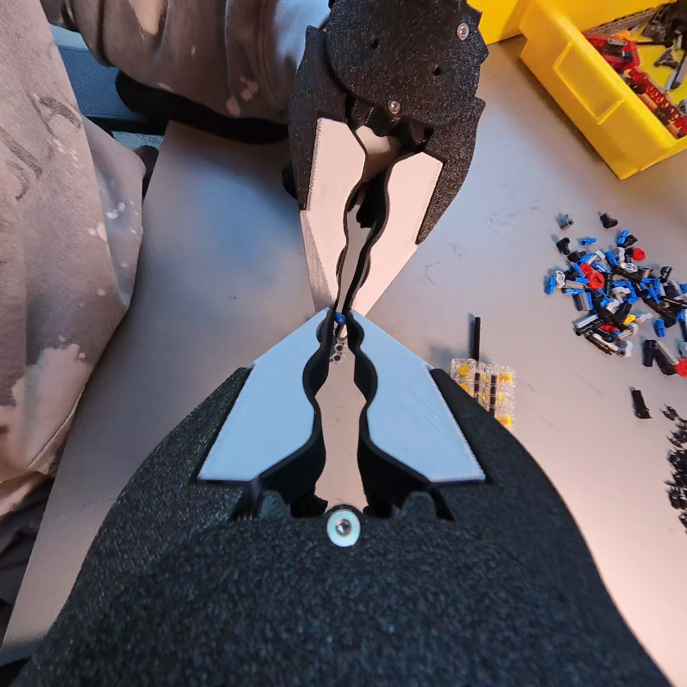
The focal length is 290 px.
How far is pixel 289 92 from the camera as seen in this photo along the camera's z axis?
22.1 cm

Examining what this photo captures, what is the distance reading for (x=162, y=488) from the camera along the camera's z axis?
62 millimetres

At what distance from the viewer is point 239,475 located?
0.064 metres

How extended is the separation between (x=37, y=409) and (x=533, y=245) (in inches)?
15.95

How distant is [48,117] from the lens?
15.6 cm

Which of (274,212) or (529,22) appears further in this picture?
(529,22)

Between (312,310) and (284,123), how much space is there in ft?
0.607

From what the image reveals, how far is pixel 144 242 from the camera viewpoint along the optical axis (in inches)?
9.42

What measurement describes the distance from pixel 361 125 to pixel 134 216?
0.187 metres

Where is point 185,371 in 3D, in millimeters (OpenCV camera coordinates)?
(-120, 21, 218)

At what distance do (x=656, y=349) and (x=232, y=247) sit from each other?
1.252 feet

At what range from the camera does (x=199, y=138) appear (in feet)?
0.880

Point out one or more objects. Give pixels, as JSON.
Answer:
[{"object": "beam", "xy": [339, 349]}]

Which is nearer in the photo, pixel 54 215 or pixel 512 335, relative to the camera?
pixel 54 215

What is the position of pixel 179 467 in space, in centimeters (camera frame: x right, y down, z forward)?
(-3.7, 2.8, 6.6)

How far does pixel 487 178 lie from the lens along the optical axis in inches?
11.47

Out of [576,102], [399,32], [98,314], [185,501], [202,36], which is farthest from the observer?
[576,102]

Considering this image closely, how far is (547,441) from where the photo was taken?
0.232 m
